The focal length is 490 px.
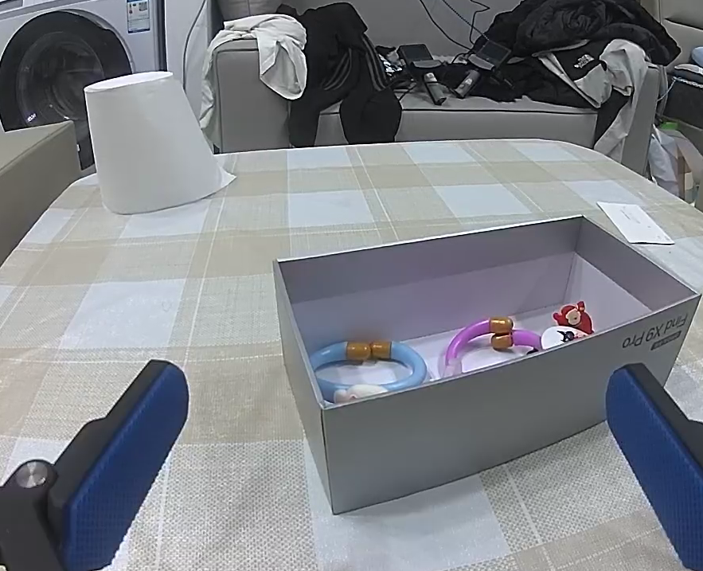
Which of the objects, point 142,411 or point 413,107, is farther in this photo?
point 413,107

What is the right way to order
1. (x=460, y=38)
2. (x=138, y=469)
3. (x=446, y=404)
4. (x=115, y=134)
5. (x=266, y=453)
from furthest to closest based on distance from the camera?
(x=460, y=38)
(x=115, y=134)
(x=266, y=453)
(x=446, y=404)
(x=138, y=469)

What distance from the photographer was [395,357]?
0.829 ft

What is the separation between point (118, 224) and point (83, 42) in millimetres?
1021

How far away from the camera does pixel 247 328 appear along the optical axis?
0.284 meters

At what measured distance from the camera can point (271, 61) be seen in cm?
104.8

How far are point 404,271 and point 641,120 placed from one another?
4.668 feet

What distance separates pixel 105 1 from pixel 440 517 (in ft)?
4.610

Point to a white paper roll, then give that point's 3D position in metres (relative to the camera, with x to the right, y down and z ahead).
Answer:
(151, 144), at (-0.181, -0.121, 0.401)

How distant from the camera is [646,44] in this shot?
47.18 inches

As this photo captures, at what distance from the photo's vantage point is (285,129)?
1151 mm

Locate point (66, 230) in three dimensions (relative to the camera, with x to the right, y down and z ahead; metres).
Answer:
(-0.262, -0.043, 0.393)

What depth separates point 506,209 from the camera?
427 mm

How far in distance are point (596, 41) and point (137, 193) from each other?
55.81 inches

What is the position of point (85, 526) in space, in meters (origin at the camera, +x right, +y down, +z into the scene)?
(-0.044, 0.040, 0.064)

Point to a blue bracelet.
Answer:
[368,363]

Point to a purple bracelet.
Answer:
(490, 339)

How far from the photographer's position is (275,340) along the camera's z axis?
0.901 ft

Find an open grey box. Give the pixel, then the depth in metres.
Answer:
(474, 431), 0.175 metres

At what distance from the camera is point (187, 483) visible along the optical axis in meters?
0.189

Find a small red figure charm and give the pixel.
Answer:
(573, 317)

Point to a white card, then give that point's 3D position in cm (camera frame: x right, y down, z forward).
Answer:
[637, 221], at (26.7, -5.5, 40.2)

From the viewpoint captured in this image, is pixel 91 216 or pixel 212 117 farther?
pixel 212 117
